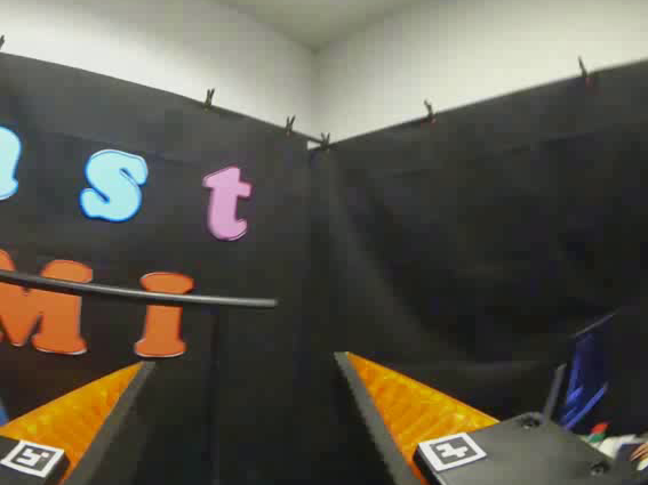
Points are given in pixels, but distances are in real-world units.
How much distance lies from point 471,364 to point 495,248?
42.1 cm

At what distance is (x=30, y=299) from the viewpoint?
0.74 metres

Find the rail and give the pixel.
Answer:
(113, 291)

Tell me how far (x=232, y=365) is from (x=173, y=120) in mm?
1002

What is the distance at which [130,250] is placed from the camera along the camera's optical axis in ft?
3.21

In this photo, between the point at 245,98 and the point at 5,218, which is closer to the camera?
the point at 5,218

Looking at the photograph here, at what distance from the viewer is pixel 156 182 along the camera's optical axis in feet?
3.44

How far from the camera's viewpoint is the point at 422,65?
194.7 centimetres

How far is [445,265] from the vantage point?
1213 mm

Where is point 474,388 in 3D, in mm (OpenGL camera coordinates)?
(511, -535, -1041)

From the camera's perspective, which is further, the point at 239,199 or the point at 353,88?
the point at 353,88

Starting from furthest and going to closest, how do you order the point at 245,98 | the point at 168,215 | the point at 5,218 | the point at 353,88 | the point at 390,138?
the point at 353,88, the point at 245,98, the point at 390,138, the point at 168,215, the point at 5,218

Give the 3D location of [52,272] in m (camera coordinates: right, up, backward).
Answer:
(-0.715, -0.112, -0.791)

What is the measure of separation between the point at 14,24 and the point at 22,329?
151.1 centimetres

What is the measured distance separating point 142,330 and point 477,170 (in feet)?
4.04

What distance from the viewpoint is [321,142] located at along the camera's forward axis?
1609 millimetres

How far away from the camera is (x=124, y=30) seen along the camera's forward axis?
1345 mm

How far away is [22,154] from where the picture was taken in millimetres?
731
